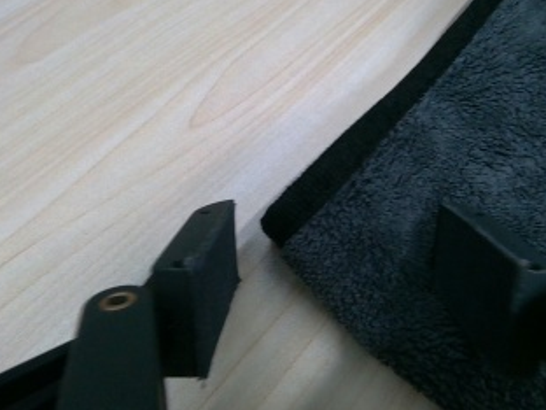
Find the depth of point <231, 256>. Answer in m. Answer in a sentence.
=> The distance between the lens and point <231, 256> is 0.090 m.
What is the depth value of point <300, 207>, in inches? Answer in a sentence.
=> The camera is separated from point <300, 207> by 3.8 in.
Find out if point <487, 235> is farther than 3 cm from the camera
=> Yep
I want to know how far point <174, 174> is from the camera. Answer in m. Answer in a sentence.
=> From the viewpoint of this photo, point <174, 174> is 0.126 m away.
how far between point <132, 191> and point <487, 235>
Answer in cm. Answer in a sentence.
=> distance from point <132, 191> to point <487, 235> is roughly 10.1 cm
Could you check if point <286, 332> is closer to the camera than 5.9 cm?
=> Nope
